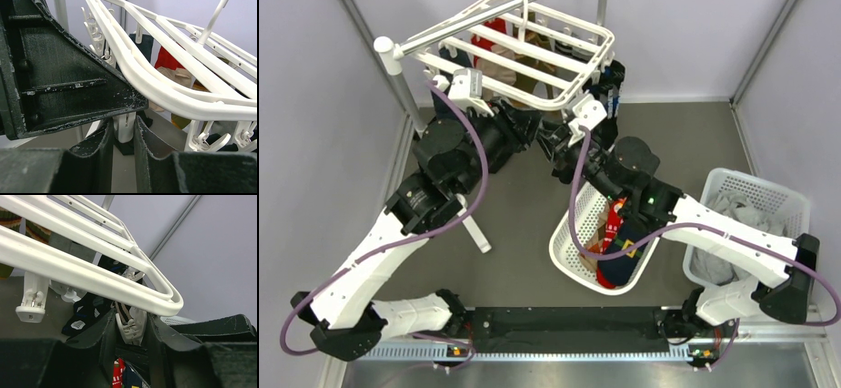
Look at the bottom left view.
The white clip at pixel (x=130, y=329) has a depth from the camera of 13.8 centimetres.
